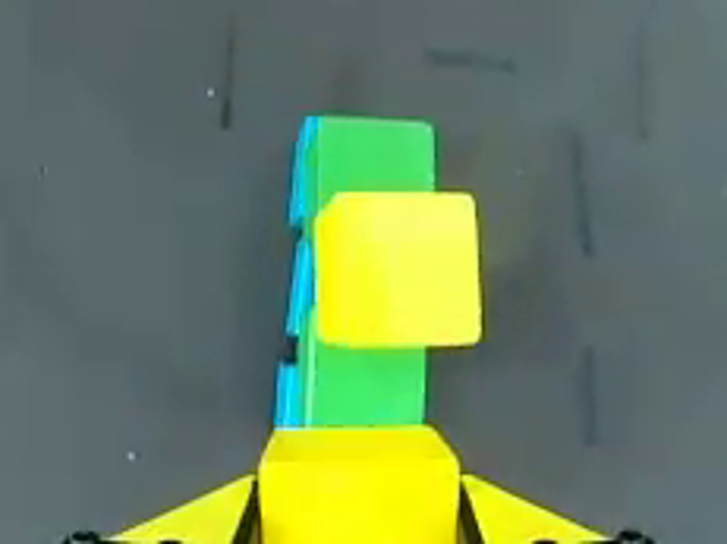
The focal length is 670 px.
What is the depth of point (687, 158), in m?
0.26
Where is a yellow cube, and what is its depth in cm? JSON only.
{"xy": [394, 253], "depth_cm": 13.2}
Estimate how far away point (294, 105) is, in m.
0.22
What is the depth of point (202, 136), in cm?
21.4
